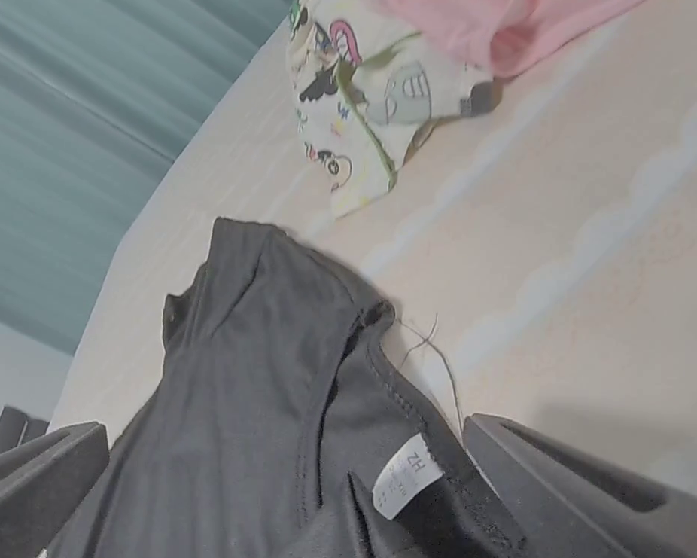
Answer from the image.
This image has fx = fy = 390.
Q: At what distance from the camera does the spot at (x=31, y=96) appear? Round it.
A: The depth is 1.17 metres.
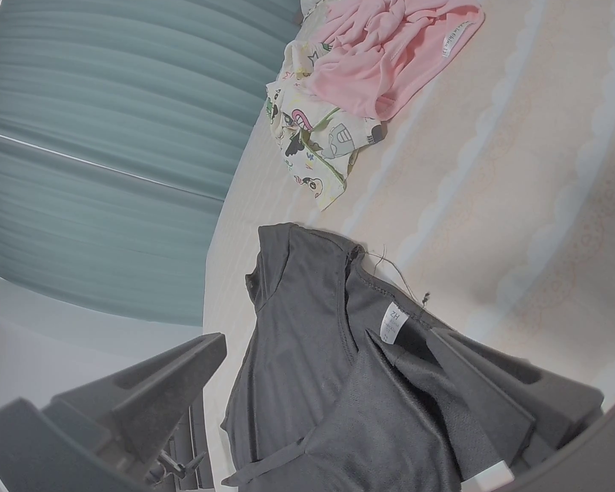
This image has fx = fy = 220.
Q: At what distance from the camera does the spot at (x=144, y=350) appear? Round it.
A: The depth is 1.87 metres.
